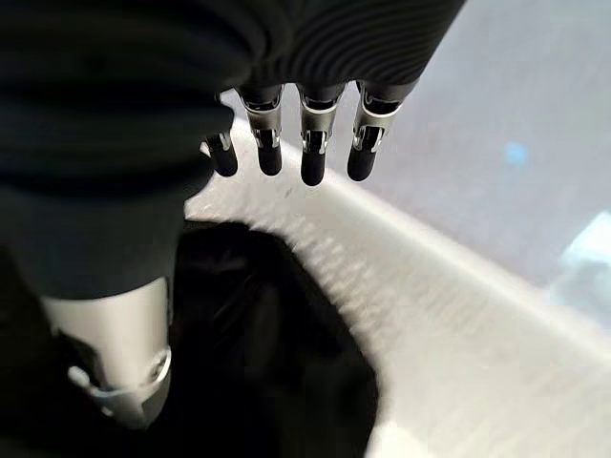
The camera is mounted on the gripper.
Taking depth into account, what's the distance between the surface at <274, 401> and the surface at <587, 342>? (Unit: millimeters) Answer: 202mm
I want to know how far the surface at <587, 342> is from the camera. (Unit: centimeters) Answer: 19.1cm
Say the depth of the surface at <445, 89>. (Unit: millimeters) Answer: 444mm
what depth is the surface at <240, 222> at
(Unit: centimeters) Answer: 25.9cm
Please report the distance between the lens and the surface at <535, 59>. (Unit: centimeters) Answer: 39.2cm
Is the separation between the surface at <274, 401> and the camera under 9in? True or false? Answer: True
